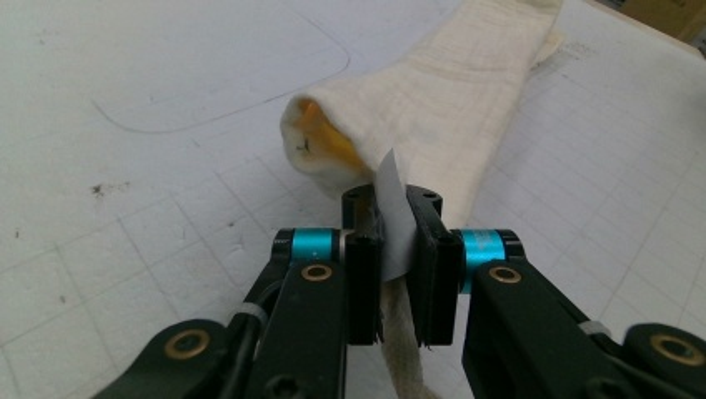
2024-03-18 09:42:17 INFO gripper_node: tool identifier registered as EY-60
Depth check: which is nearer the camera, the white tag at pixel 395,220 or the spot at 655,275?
the white tag at pixel 395,220

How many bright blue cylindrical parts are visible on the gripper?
There are two bright blue cylindrical parts visible on the gripper.

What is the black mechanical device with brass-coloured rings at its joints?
It is a robotic gripper.

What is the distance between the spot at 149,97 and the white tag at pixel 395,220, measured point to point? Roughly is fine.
around 6 inches

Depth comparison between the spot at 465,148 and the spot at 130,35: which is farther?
the spot at 130,35

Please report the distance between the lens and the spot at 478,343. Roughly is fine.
around 3 inches

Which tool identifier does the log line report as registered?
The log line reports the tool identifier EY-60.

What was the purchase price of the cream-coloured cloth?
The photo does not show what the cloth cost, so its price cannot be determined.

